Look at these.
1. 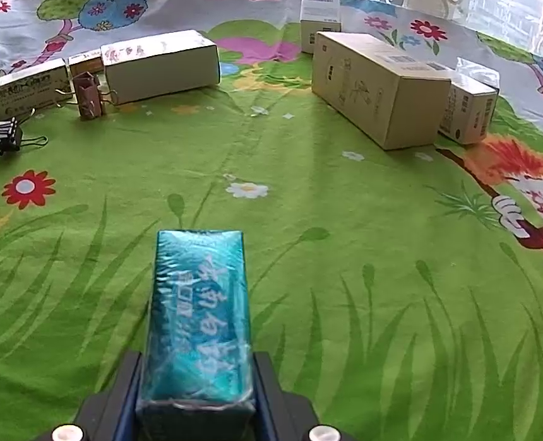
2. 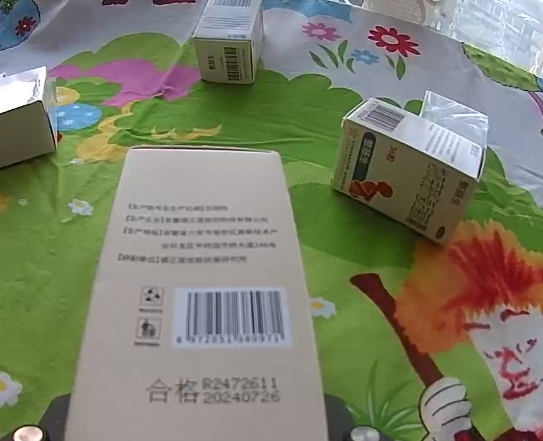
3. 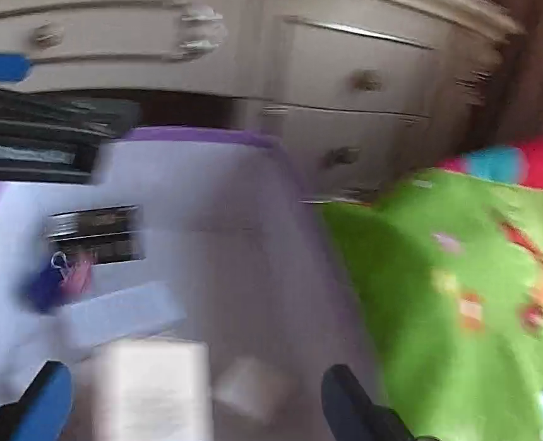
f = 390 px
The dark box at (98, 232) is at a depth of 13.0 in.
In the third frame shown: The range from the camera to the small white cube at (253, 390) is 9.9 in.
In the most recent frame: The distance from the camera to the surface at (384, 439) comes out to 3.1 in.
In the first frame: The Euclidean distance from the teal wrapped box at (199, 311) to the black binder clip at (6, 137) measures 7.9 in.
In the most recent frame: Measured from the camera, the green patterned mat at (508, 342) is 9.0 in away.
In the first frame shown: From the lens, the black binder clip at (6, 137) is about 8.2 in away.
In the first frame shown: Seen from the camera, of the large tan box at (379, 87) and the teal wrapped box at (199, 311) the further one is the large tan box.
